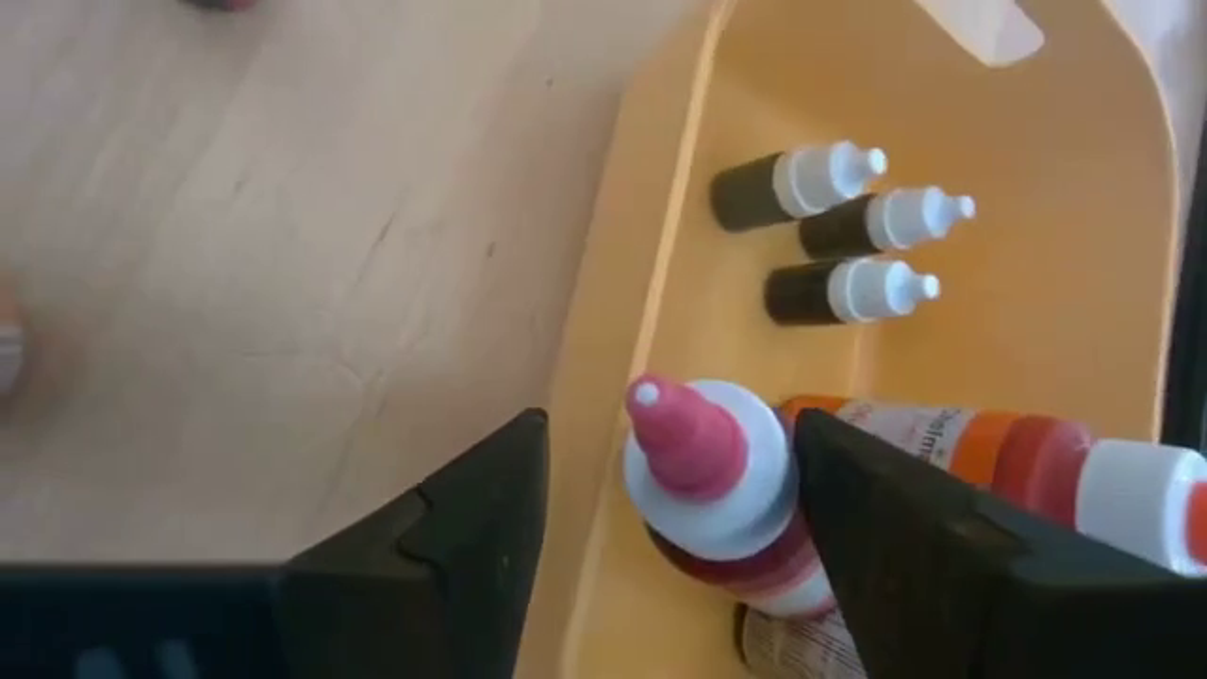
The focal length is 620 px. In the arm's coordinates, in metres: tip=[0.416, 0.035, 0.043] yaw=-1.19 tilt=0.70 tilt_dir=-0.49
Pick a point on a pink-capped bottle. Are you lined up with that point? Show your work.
Pink-capped bottle: pixel (708, 463)
Where the gripper would land if lowered straight down: (664, 446)
Gap right in the picture ≈ -0.009 m (measured parallel to the ground, though from here the point appears right of the landing spot)
Gap up in the picture ≈ -0.001 m
Picture right, in the arm's axes = (cos(yaw), sin(yaw)) = (cos(-1.19), sin(-1.19)) = (0.372, -0.928)
Picture up, in the arm's axes = (-sin(yaw), cos(yaw)) = (0.928, 0.372)
Move = gap right · picture right + gap up · picture up = -0.009 · (0.372, -0.928) + (-0.001) · (0.928, 0.372) = (-0.004, 0.008) m
Goal = tip + move = (0.416, 0.035) + (-0.004, 0.008) = (0.412, 0.043) m
Distance to move = √((-0.004)² + 0.008²) = 0.009 m
Lined up (within 0.02 m)? 0.009 < 0.02, so yes
